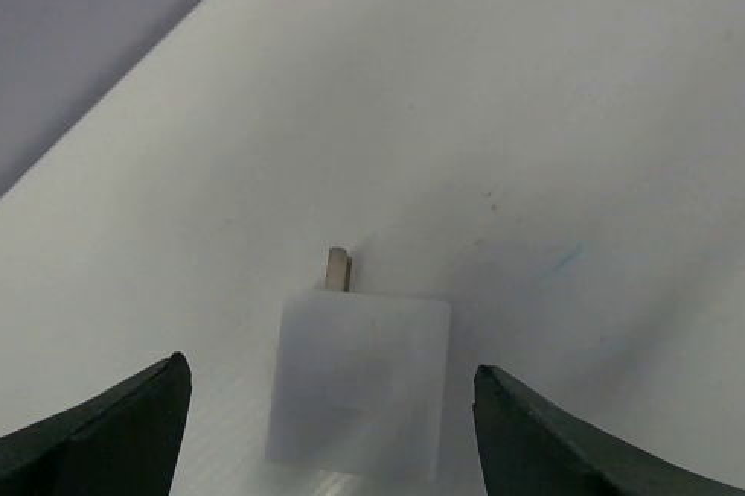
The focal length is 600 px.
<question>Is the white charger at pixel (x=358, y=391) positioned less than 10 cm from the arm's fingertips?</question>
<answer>yes</answer>
